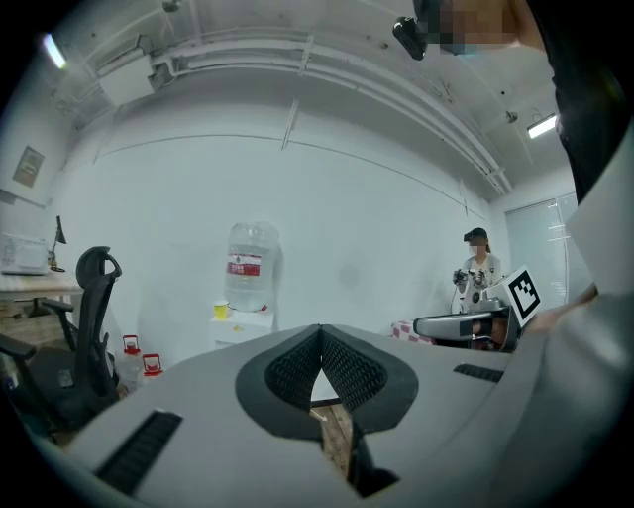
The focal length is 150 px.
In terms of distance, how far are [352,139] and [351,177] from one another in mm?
460

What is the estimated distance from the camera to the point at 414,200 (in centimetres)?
128.2

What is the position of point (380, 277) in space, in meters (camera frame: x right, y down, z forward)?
(0.484, 0.180, 1.099)

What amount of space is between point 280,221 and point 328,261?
1.378ft

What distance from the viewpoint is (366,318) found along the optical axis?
1.036 metres

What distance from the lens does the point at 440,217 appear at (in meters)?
1.357

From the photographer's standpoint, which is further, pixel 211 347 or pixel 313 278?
pixel 313 278

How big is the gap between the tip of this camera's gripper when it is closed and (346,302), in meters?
0.970

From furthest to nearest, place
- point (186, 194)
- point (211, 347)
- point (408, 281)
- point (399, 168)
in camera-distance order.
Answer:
point (399, 168)
point (408, 281)
point (186, 194)
point (211, 347)

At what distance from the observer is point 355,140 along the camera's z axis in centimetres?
120.7

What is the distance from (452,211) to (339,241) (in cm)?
159.6

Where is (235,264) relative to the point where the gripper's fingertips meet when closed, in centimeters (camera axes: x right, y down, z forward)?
(-40.5, -0.3, 55.5)

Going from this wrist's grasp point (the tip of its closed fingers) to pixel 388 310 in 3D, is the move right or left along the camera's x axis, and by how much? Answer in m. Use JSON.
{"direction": "right", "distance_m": 0.553}

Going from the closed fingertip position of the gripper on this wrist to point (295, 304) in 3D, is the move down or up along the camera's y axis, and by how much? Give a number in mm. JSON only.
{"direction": "down", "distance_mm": 274}

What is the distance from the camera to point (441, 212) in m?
1.373

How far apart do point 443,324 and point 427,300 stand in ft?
4.611

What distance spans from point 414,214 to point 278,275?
1.313 meters

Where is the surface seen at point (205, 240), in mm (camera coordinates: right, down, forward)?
(-741, -88, 851)

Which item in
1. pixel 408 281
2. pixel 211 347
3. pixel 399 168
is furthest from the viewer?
pixel 399 168

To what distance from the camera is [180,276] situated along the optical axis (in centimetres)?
78.5

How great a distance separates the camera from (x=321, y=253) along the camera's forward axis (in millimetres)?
1016

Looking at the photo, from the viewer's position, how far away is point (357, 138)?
47.88 inches

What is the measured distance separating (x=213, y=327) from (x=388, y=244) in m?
1.271

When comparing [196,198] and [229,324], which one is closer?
[229,324]

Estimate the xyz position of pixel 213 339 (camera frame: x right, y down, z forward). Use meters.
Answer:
(-0.486, 0.399, 0.557)

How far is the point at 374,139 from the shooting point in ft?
4.170

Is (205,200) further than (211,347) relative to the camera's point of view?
Yes
